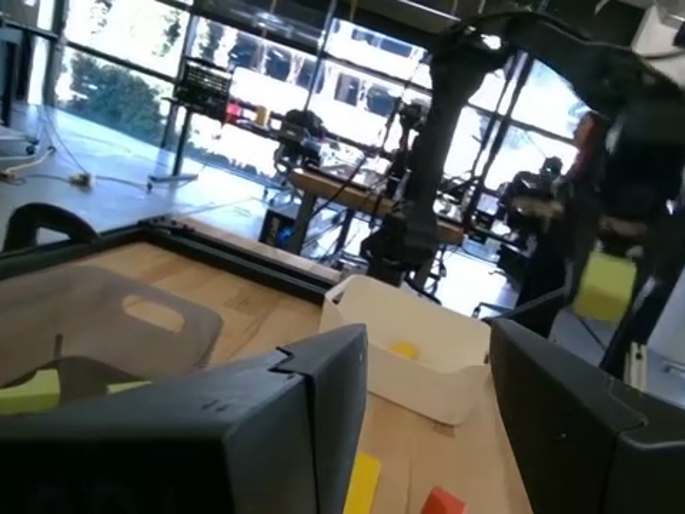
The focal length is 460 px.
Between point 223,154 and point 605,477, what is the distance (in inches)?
158.94

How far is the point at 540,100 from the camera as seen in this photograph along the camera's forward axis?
303.9 centimetres

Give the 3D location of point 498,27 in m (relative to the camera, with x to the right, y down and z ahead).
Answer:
(0.187, -0.273, 0.534)

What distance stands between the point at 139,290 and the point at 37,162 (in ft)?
12.075

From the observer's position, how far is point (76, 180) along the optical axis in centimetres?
338.3

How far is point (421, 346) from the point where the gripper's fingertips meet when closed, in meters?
0.492

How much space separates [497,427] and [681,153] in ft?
1.100

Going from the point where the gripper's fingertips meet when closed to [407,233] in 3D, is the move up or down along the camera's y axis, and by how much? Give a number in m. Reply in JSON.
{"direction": "up", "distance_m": 0.052}

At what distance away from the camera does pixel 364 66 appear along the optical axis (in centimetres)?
368.7

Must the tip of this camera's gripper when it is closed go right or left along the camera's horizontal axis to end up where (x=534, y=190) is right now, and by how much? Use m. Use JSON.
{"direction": "right", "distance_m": 0.139}

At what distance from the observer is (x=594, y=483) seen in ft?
0.194

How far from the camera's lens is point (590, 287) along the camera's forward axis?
0.980ft

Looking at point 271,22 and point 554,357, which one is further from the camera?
point 271,22

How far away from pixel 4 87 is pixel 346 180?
2.963m

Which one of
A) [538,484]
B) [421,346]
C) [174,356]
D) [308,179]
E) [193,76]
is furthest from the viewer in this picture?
[193,76]

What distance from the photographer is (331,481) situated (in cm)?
7.2

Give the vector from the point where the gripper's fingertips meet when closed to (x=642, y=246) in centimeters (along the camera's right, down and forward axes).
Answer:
(19.9, -2.8, 20.9)

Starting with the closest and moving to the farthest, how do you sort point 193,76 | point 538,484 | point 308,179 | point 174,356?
point 538,484 → point 174,356 → point 308,179 → point 193,76

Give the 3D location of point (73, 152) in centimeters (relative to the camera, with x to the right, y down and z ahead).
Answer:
(-215.0, -84.2, 390.8)

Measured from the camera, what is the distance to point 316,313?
0.650 m

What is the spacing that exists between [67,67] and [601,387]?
4.714 metres

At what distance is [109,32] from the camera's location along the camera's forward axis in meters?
3.814

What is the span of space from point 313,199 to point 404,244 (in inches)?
53.29

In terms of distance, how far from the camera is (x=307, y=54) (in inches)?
145.63

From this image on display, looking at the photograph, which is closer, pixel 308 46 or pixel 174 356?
pixel 174 356

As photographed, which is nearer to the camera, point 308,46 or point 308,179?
point 308,179

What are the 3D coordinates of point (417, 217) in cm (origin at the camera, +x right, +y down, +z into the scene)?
(10.5, -5.4, 63.5)
